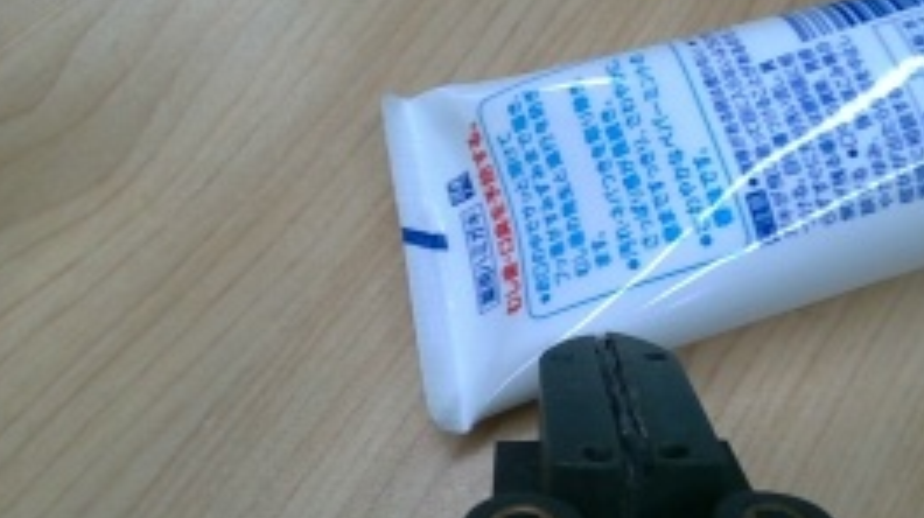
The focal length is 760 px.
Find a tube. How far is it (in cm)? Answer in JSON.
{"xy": [666, 190], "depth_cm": 10.6}
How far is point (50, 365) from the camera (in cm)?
12.1
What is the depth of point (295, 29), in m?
0.150
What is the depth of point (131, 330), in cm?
12.4
